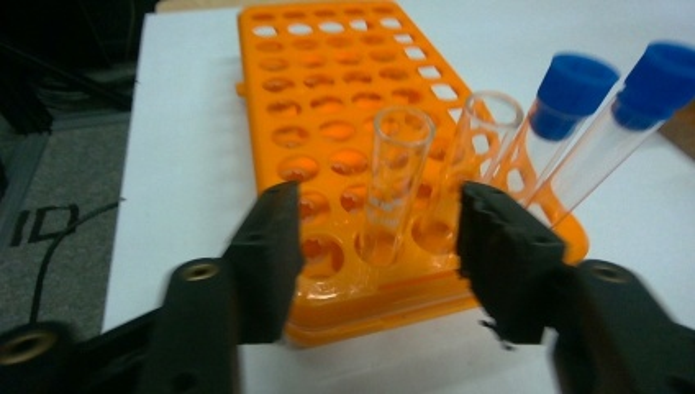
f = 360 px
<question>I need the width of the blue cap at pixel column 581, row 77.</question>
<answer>around 0.015 m</answer>
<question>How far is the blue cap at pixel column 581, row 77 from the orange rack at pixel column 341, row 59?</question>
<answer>around 0.163 m</answer>
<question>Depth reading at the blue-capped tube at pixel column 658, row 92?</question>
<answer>around 0.091 m</answer>
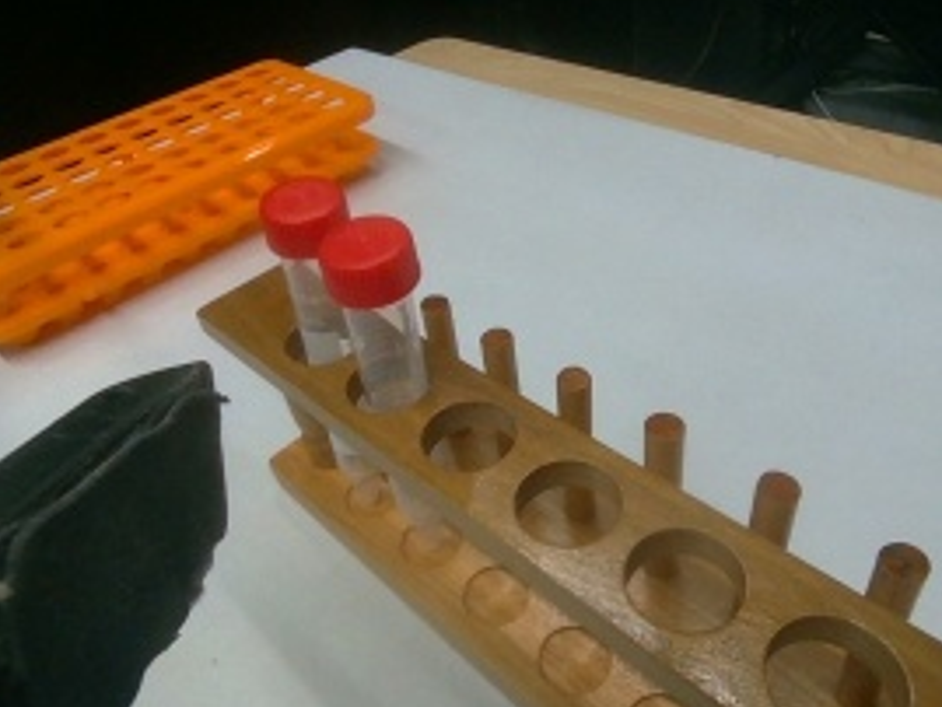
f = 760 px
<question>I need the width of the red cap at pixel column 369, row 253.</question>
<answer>around 0.020 m</answer>
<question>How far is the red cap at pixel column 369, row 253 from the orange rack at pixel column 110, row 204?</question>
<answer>around 0.288 m</answer>
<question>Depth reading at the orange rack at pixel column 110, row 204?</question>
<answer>around 0.382 m</answer>
